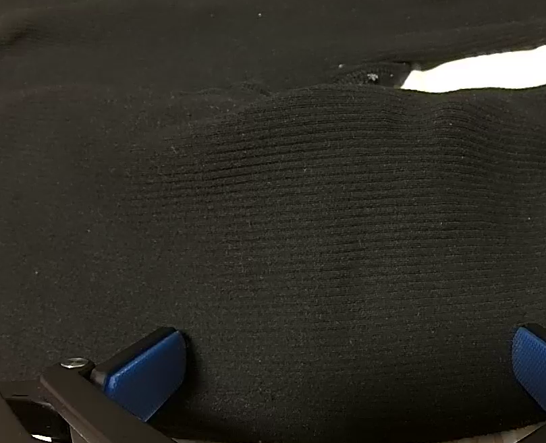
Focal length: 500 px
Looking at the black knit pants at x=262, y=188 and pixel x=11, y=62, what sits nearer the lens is the black knit pants at x=262, y=188.
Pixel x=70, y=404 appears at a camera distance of 3 inches.
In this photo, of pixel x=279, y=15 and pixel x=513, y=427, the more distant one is pixel x=279, y=15.
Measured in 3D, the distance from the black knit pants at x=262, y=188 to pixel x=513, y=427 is 4 inches.
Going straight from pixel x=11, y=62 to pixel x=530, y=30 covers 11 inches.
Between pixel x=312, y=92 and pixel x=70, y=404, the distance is 4 inches.
